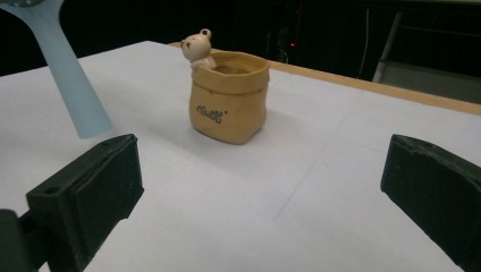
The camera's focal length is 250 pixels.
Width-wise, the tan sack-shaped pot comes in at 7.5 centimetres.
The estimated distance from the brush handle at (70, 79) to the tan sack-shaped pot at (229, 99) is 13.9 centimetres.
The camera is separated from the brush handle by 21.2 centimetres.
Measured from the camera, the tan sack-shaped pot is 22.9 centimetres away.
